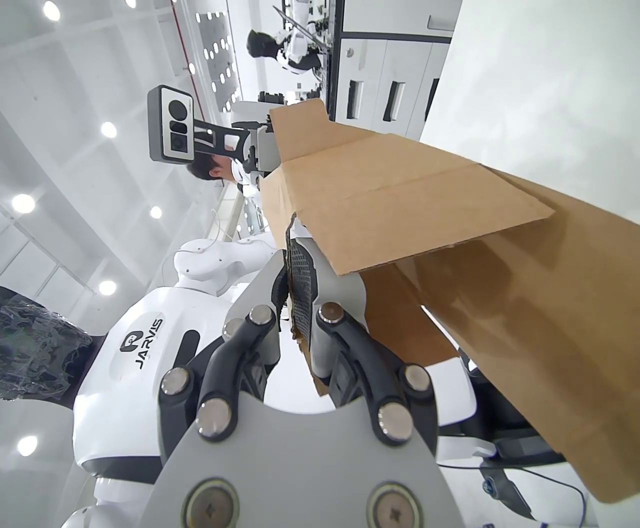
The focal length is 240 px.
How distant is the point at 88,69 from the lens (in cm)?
313.1

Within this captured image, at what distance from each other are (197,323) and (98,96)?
4.877 metres

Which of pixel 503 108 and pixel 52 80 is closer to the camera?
pixel 503 108

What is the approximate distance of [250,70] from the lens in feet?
19.117

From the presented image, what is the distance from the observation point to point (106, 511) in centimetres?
27.4

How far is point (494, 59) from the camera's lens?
1.092 feet

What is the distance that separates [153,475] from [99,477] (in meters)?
0.086

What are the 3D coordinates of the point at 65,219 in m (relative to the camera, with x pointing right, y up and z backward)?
(-3.040, 0.516, -2.920)

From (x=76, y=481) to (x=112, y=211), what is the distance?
3640mm

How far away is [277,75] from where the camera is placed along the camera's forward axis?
5936mm

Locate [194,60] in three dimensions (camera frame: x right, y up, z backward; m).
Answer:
(-2.494, 4.472, -5.128)

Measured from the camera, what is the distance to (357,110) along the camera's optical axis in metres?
0.845

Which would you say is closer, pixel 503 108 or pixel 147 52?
pixel 503 108

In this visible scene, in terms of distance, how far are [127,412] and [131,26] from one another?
19.763 ft

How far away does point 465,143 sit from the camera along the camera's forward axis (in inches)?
16.61

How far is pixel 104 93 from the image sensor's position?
3442mm

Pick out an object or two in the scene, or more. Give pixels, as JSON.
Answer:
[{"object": "carton", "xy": [399, 199]}]

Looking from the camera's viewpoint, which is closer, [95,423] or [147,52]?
[95,423]
